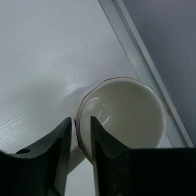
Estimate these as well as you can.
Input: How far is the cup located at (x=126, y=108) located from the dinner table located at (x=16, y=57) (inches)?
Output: 6.8
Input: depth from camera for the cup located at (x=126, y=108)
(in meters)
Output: 0.175
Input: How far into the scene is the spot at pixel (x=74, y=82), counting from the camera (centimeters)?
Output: 25.0
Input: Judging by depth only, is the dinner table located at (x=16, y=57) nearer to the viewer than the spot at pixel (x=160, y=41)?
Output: yes
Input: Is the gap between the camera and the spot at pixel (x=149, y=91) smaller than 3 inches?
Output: no
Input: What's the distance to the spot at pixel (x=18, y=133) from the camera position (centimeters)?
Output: 22.6
